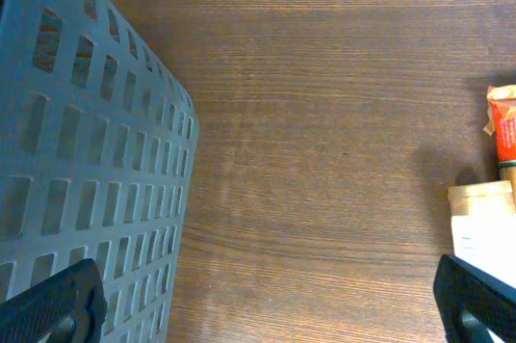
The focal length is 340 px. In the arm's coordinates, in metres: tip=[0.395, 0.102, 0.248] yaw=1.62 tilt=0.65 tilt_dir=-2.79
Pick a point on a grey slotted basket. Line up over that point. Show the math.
Grey slotted basket: at (67, 188)
Where the gripper would land: (323, 229)
Gap right in the image ≈ -0.114 m
Gap up in the image ≈ 0.028 m
Image right, in the arm's axes = (cos(yaw), sin(yaw)) = (cos(1.62), sin(1.62)) = (-0.049, 0.999)
Image up, in the arm's axes = (-sin(yaw), cos(yaw)) = (-0.999, -0.049)
Move = gap right × image right + gap up × image up = -0.114 × (-0.049, 0.999) + 0.028 × (-0.999, -0.049) = (-0.022, -0.115) m
Target = tip + move = (0.395, 0.102) + (-0.022, -0.115) = (0.373, -0.013) m
Distance to move = √((-0.022)² + (-0.115)²) = 0.117 m
Lined up before moving (within 0.02 m)? 0.117 ≥ 0.02, so no
